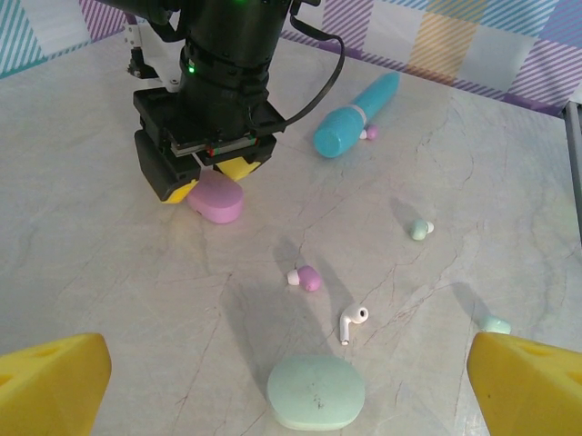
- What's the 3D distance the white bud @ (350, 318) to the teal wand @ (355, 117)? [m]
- Somewhere around 0.230 m.
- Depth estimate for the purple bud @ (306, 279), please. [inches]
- 11.1 in from the camera.
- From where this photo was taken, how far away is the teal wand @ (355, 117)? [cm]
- Roughly 39.7 cm from the viewpoint.
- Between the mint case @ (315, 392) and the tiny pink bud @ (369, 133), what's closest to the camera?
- the mint case
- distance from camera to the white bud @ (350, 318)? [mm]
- About 268 mm from the camera.
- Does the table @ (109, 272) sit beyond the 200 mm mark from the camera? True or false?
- True
